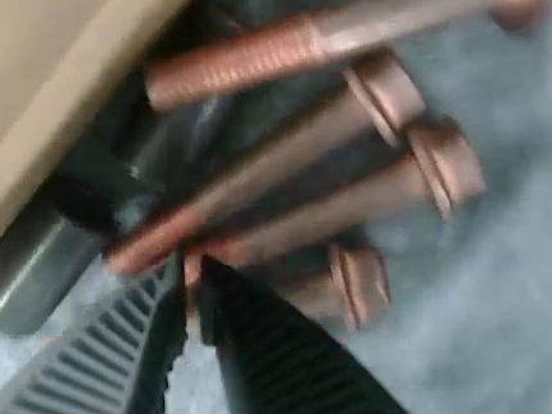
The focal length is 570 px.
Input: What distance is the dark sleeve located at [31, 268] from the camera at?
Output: 12.6 cm
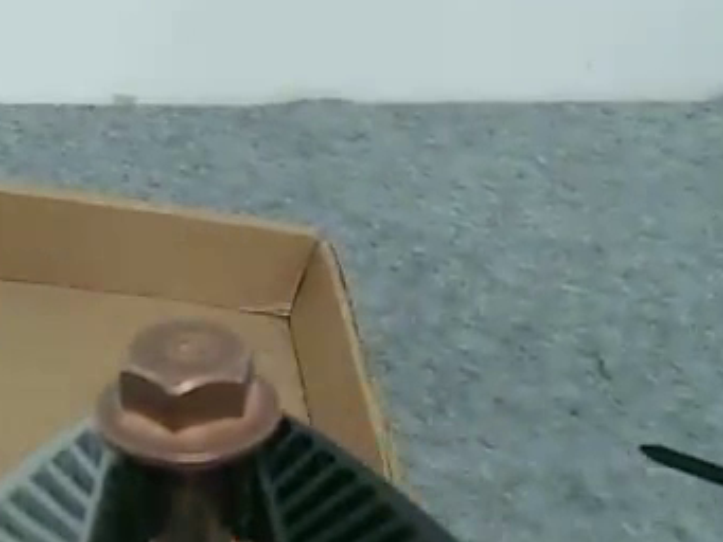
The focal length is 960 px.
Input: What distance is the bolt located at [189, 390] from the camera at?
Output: 10.8 cm
